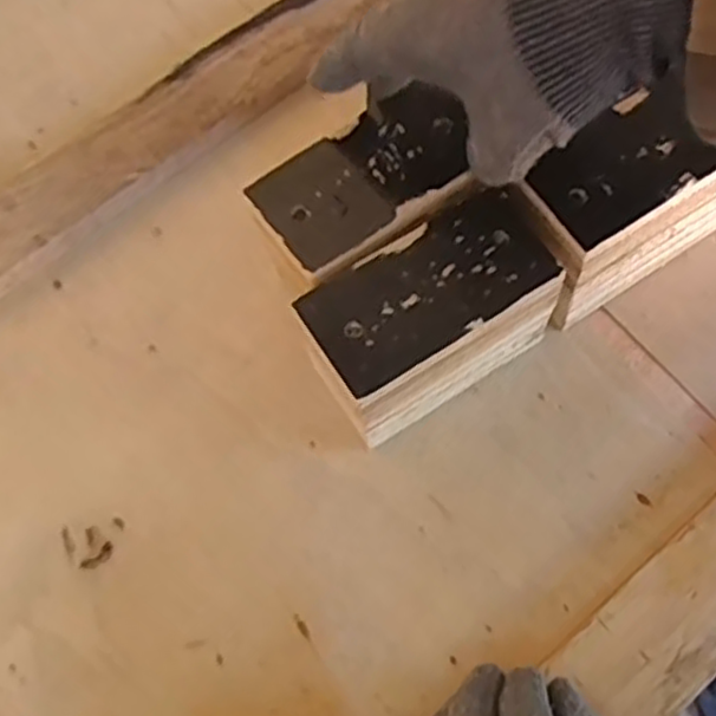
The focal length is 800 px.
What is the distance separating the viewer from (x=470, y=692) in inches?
13.48

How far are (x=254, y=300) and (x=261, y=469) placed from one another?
0.10 metres

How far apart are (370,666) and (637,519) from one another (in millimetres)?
159

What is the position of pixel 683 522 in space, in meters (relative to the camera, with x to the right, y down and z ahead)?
(0.173, 0.088, 0.401)

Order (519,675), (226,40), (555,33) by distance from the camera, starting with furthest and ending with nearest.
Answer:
(226,40) → (519,675) → (555,33)

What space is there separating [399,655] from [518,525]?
9.1 cm

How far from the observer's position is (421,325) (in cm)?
37.1

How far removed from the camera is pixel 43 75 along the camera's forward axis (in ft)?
1.82

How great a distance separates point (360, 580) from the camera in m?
0.41

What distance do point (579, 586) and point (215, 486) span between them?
0.20m

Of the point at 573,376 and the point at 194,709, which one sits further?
the point at 573,376

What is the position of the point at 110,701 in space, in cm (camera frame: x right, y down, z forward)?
(-12.0, 16.9, 39.7)

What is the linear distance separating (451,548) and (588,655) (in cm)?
8.8

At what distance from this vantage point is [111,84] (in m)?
0.55

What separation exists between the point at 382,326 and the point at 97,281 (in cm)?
20.1

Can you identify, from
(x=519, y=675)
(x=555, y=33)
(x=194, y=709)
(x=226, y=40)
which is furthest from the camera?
(x=226, y=40)

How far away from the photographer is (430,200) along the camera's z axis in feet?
1.29

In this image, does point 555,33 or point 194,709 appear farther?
point 194,709

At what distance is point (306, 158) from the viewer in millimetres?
407

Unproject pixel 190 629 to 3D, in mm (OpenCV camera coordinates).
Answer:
(-84, 139, 409)

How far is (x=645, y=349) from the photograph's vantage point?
1.459 feet

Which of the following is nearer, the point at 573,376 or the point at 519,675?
the point at 519,675

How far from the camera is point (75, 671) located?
1.327 ft
